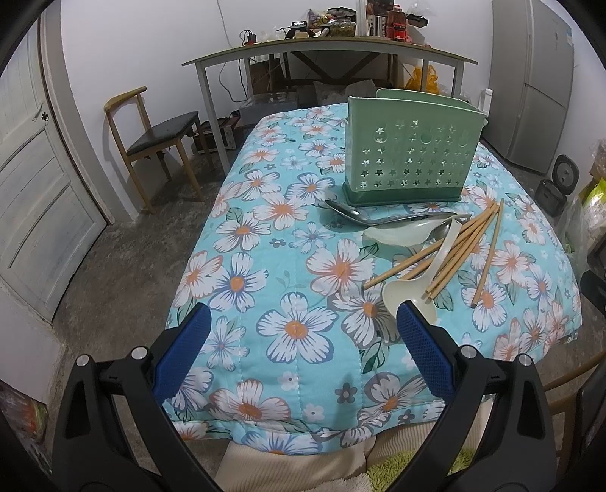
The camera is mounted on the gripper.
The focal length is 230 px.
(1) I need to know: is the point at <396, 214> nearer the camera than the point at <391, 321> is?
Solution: no
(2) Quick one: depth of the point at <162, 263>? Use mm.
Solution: 909mm
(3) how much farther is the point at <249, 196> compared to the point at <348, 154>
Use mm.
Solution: 46mm
